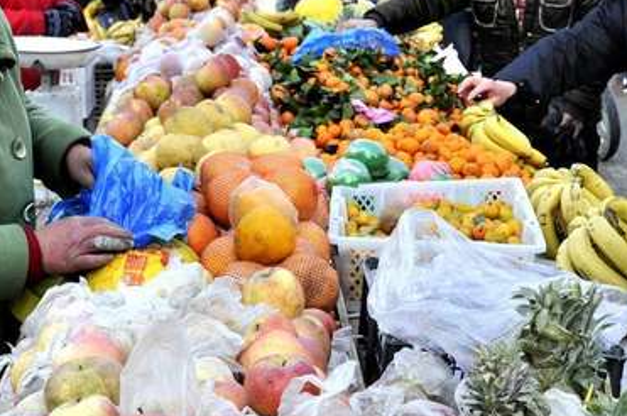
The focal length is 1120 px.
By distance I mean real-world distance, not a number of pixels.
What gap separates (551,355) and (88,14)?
7.83 meters

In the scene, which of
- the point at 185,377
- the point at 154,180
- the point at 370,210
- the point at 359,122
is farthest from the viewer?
the point at 359,122

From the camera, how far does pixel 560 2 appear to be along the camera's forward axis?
5.37m

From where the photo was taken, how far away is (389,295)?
2826 mm

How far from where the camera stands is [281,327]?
8.56 feet

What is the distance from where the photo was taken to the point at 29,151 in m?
2.80

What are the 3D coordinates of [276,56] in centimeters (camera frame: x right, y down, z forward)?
(-22, -90, 665)

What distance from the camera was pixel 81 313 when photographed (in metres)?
2.52

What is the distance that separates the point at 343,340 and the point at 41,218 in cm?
149

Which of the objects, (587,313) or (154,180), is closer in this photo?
(587,313)

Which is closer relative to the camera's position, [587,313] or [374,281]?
[587,313]

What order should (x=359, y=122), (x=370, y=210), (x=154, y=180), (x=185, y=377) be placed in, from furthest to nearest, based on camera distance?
1. (x=359, y=122)
2. (x=370, y=210)
3. (x=154, y=180)
4. (x=185, y=377)

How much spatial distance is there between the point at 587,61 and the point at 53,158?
2.14m

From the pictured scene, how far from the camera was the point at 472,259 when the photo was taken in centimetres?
302

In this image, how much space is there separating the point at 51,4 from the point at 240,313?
13.7 feet

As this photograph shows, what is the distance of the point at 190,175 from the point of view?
3736mm

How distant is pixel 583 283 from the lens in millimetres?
2855

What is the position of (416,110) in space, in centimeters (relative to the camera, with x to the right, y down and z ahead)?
(51, -49, 554)

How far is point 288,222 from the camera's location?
3.23 m

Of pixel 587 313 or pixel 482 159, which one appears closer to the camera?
pixel 587 313

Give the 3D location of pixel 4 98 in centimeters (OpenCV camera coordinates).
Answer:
(-73, -26, 271)

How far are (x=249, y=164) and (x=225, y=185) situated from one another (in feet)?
0.67

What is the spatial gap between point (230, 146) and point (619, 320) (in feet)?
6.31
